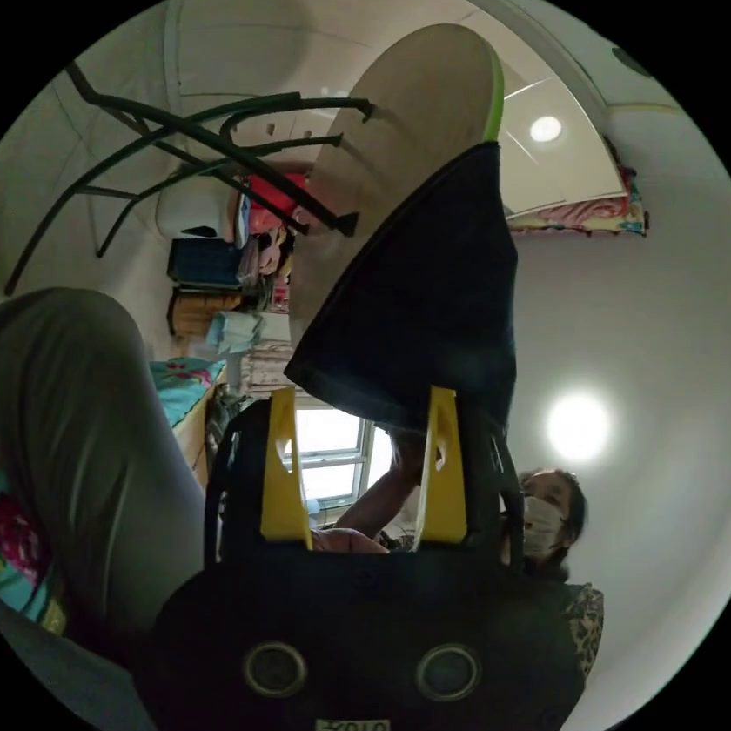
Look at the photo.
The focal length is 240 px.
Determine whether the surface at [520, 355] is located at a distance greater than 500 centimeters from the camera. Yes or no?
No.
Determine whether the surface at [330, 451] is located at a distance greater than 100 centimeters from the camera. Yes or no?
Yes.
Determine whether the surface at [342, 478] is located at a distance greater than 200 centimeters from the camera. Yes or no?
Yes.
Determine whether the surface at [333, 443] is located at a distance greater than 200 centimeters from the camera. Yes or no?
Yes.
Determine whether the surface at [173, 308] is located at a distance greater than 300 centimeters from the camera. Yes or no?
No.
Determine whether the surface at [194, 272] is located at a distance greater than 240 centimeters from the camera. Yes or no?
No.
